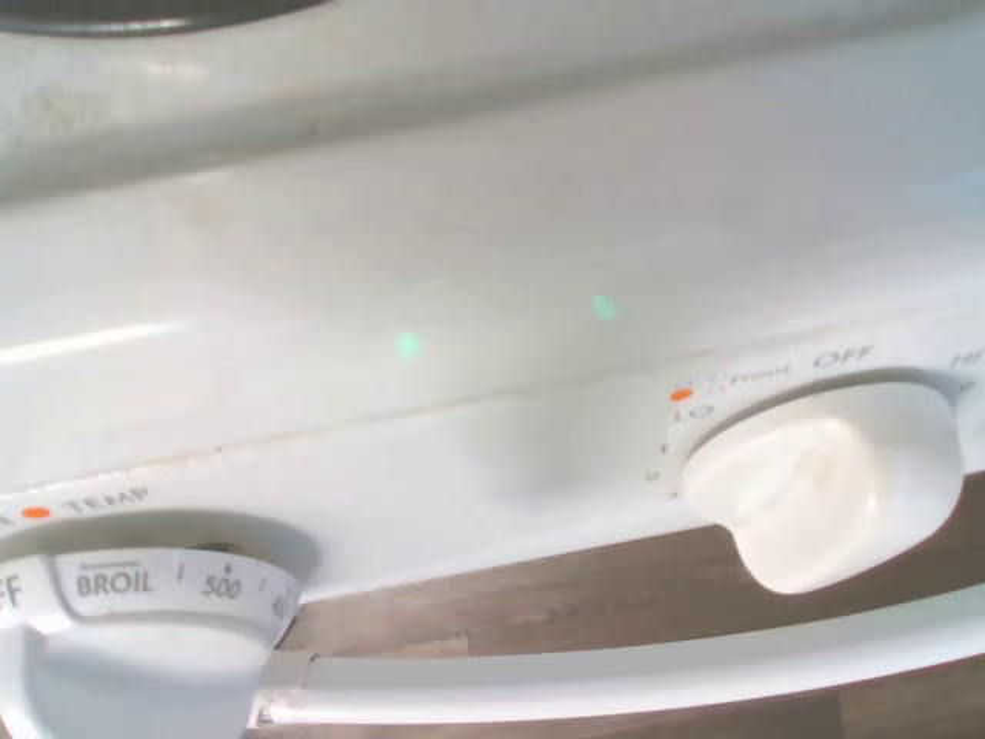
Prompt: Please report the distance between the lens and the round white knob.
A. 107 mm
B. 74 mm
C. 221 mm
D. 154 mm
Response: D. 154 mm

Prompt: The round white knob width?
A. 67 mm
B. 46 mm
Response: B. 46 mm

